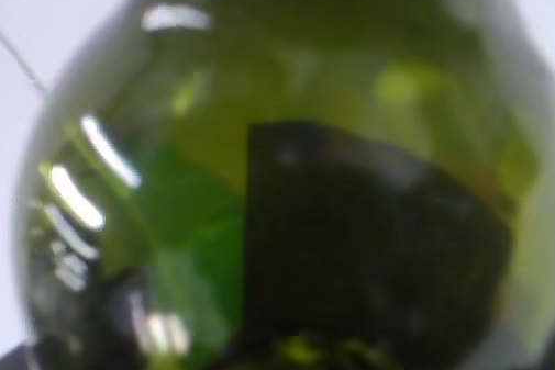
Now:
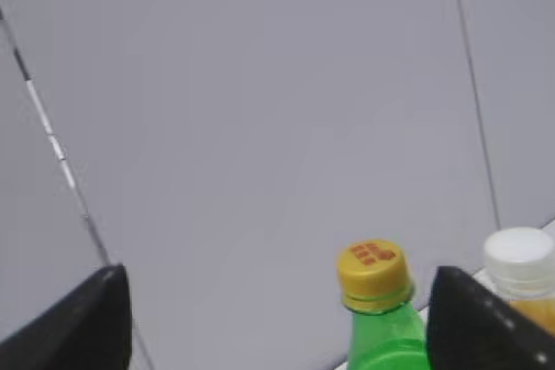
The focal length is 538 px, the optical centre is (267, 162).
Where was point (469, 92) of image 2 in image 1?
out of view
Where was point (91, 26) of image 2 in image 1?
out of view
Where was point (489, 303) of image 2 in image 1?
on the gripper
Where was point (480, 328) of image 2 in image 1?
on the gripper
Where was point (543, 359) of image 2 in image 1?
on the gripper
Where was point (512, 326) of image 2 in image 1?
on the gripper
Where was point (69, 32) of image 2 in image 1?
out of view
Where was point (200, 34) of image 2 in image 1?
out of view
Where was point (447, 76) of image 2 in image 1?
out of view
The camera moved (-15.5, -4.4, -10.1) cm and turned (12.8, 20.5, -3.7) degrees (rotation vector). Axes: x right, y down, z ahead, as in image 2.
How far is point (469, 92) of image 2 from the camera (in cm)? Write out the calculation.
Match in image 1: out of view, so can't triangulate
Depth ≈ 59.3 cm
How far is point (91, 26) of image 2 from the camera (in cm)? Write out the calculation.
Match in image 1: out of view, so can't triangulate
Depth ≈ 40.3 cm
